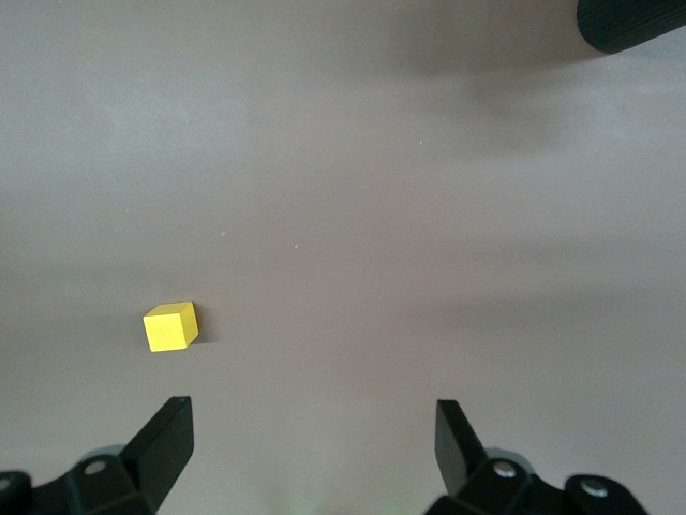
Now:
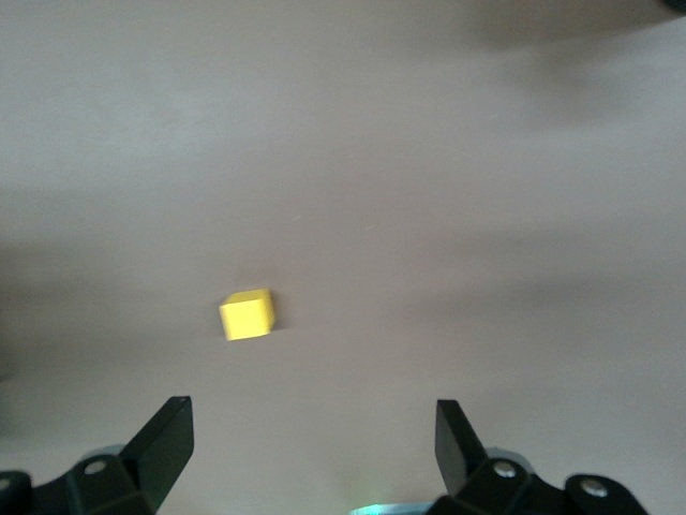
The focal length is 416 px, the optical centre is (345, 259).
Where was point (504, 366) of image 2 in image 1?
[429, 392]
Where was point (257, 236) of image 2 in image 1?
[184, 250]
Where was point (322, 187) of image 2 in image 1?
[248, 204]
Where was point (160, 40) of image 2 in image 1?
[90, 51]
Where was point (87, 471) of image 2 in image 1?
on the gripper
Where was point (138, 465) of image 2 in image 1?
on the gripper
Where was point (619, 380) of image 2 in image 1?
[545, 412]
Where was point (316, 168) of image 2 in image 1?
[243, 186]
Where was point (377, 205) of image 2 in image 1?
[303, 225]
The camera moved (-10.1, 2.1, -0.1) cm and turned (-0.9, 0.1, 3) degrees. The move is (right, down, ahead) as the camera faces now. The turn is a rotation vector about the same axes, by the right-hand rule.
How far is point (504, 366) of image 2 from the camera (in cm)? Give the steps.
Same point in image 1: (429, 392)
Lens distortion: small
Without the rotation = (429, 392) rotated by (0.9, -0.1, -3) degrees = (434, 380)
Disparity in x = 434 − 504 = -70 px
Pixels from centre = 434 − 345 = 89 px
Depth = (focal length × move right − pixels from centre × move ahead) ÷ disparity = (416 × (-10.1) − 89 × (-0.1)) ÷ (-70) = (-4201.6 − (-8.9)) ÷ (-70) = -4192.7 ÷ (-70) = 59.9 cm
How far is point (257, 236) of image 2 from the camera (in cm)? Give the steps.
Same point in image 1: (184, 250)
Lens distortion: small
Without the rotation = (184, 250) rotated by (0.9, -0.1, -3) degrees = (183, 252)
Disparity in x = 183 − 257 = -74 px
Pixels from centre = 183 − 345 = -162 px
Depth = (focal length × move right − pixels from centre × move ahead) ÷ disparity = (416 × (-10.1) − (-162) × (-0.1)) ÷ (-74) = (-4201.6 − 16.2) ÷ (-74) = -4217.8 ÷ (-74) = 57.0 cm
